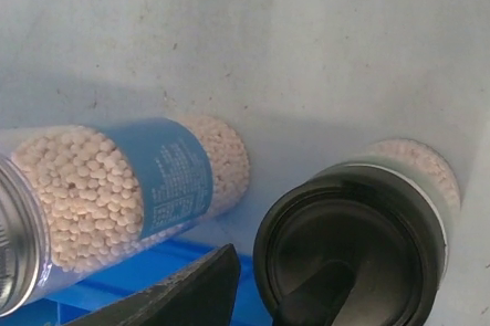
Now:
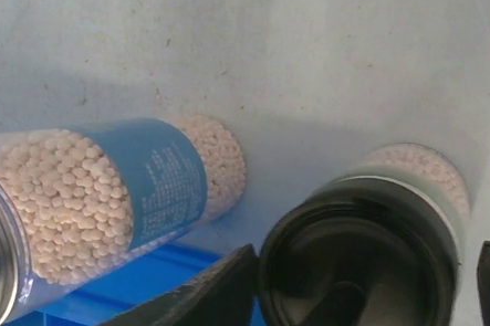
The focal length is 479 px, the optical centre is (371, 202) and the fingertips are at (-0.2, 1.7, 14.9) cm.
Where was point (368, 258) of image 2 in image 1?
[358, 238]
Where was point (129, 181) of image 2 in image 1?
[140, 173]
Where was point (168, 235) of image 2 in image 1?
[176, 227]
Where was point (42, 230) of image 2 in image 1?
[59, 220]
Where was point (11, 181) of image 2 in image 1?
[30, 174]
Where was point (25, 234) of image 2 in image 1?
[45, 223]
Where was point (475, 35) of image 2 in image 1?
[465, 34]
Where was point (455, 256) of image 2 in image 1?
[440, 238]
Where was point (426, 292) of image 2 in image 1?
[412, 269]
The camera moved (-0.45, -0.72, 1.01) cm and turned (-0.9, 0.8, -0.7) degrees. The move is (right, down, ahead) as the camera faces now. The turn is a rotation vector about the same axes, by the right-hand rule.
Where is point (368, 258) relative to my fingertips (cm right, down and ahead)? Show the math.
Match in image 1: (358, 238)
Lens distortion: small
With the camera's turn undone = (358, 238) rotated by (0.9, -0.8, 0.7) degrees = (351, 230)
Parallax in y = 230 − 258 = -28 px
Pixels from centre = 230 − 202 = 28 px
Depth = (focal length × move down − pixels from centre × move ahead) ÷ parallax = (479 × (-0.72) − 28 × 1.01) ÷ (-28) = (-344.88 − 28.28) ÷ (-28) = -373.16 ÷ (-28) = 13.3 cm
Right of the camera = (x − centre x) × depth ÷ focal length = (368 − 371) × 13.3 ÷ 479 = -0.1 cm
Down from the camera = (y − centre y) × depth ÷ focal length = (258 − 202) × 13.3 ÷ 479 = 1.6 cm
Offset = (right, down, depth) − fingertips = (-0.1, 1.6, 13.3) − (-0.2, 1.7, 14.9) = (0.1, -0.1, -1.6) cm
If I closed now, would that point be between the fingertips? maybe
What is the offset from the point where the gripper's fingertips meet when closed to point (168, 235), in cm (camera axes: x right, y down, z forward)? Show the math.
Match in image 1: (176, 227)
Lens distortion: small
With the camera's turn undone = (176, 227) rotated by (0.9, -0.8, 0.7) degrees = (168, 217)
Parallax in y = 217 − 235 = -18 px
Pixels from centre = 217 − 202 = 15 px
Depth = (focal length × move down − pixels from centre × move ahead) ÷ parallax = (479 × (-0.72) − 15 × 1.01) ÷ (-18) = (-344.88 − 15.15) ÷ (-18) = -360.03 ÷ (-18) = 20.0 cm
Right of the camera = (x − centre x) × depth ÷ focal length = (168 − 371) × 20.0 ÷ 479 = -8.5 cm
Down from the camera = (y − centre y) × depth ÷ focal length = (235 − 202) × 20.0 ÷ 479 = 1.4 cm
Offset = (right, down, depth) − fingertips = (-8.5, 1.4, 20.0) − (-0.2, 1.7, 14.9) = (-8.3, -0.3, 5.1) cm
If I closed now, would that point be between the fingertips? no
